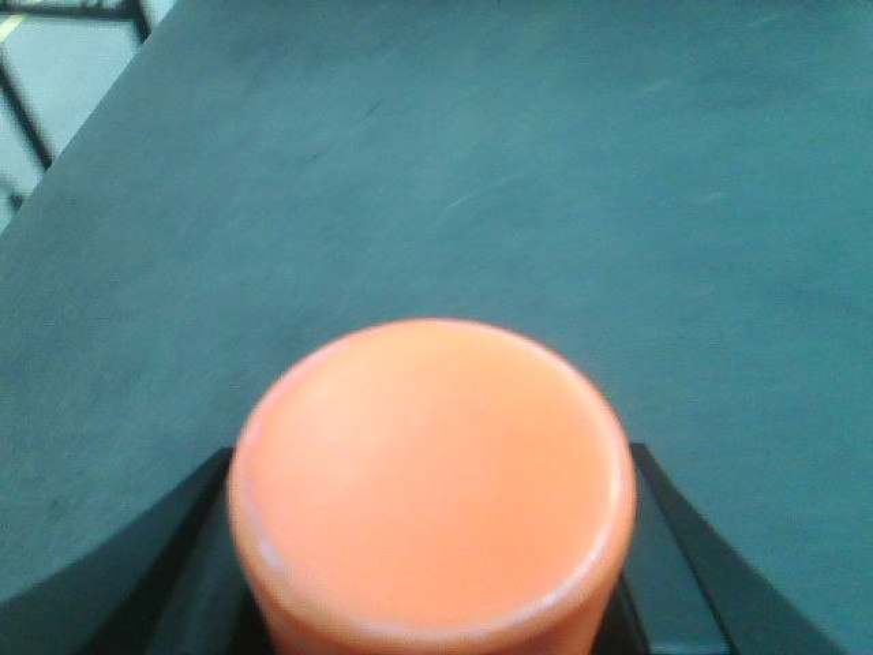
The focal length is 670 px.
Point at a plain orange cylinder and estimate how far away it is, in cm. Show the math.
Location: (431, 485)
Opposite edges: (229, 487), (633, 487)
Span in pixels = 633 − 229 = 404 px
True span ≈ 4.6 cm
Depth = focal length × true span / span in pixels = 670 × 4.6 / 404 = 7.6 cm
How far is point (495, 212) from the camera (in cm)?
39.3
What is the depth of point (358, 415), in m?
0.085
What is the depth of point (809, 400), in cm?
30.6
